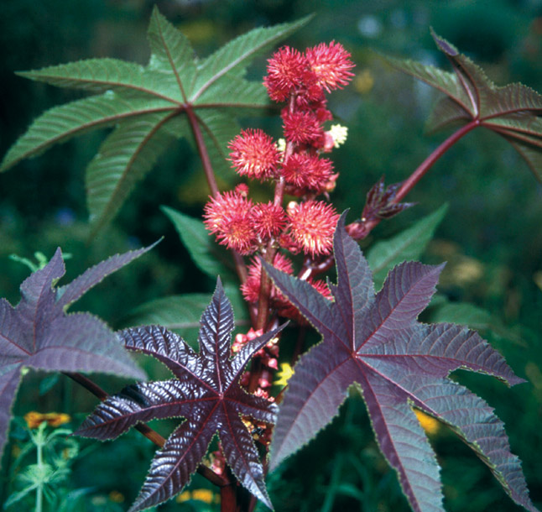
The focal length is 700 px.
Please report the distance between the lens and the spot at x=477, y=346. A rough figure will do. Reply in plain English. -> Looks like 28 cm.
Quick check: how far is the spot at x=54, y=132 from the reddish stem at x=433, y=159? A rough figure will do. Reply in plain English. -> It's about 20 cm.
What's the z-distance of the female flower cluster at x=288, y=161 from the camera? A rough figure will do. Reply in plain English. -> It's 29 cm away.
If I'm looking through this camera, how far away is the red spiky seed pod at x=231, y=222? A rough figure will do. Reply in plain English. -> It's about 29 cm away.
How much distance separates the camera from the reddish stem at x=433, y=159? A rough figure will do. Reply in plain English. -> Looks like 34 cm.
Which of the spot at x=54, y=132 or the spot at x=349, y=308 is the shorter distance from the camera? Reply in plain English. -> The spot at x=349, y=308 is closer.
